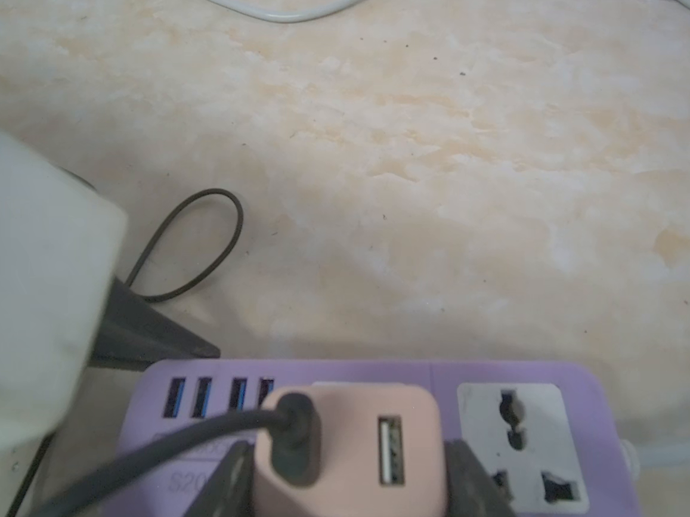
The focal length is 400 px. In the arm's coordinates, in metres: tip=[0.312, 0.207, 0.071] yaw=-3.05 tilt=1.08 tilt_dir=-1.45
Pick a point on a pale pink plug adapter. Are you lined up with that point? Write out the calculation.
Pale pink plug adapter: at (380, 486)
Where the gripper would land if lowered straight down: (350, 440)
Error right in the image ≈ 0.007 m
Error up in the image ≈ -0.009 m
Image right, in the arm's axes = (cos(yaw), sin(yaw)) = (cos(-3.05), sin(-3.05)) = (-0.996, -0.091)
Image up, in the arm's axes = (-sin(yaw), cos(yaw)) = (0.091, -0.996)
Move = error right · image right + error up · image up = 0.007 · (-0.996, -0.091) + (-0.009) · (0.091, -0.996) = (-0.008, 0.008) m
Goal = tip + move = (0.312, 0.207) + (-0.008, 0.008) = (0.304, 0.215) m
Length of the move = √((-0.008)² + 0.008²) = 0.011 m
Lined up (within 0.02 m)? 0.011 < 0.02, so yes
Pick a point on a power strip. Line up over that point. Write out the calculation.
Power strip: at (531, 414)
Where the gripper would land if lowered straight down: (350, 440)
Error right in the image ≈ 0.050 m
Error up in the image ≈ 0.009 m
Image right, in the arm's axes = (cos(yaw), sin(yaw)) = (cos(-3.05), sin(-3.05)) = (-0.996, -0.091)
Image up, in the arm's axes = (-sin(yaw), cos(yaw)) = (0.091, -0.996)
Move = error right · image right + error up · image up = 0.050 · (-0.996, -0.091) + 0.009 · (0.091, -0.996) = (-0.049, -0.014) m
Goal = tip + move = (0.312, 0.207) + (-0.049, -0.014) = (0.263, 0.193) m
Length of the move = √((-0.049)² + (-0.014)²) = 0.051 m
Lined up before moving (within 0.02 m)? 0.051 ≥ 0.02, so no
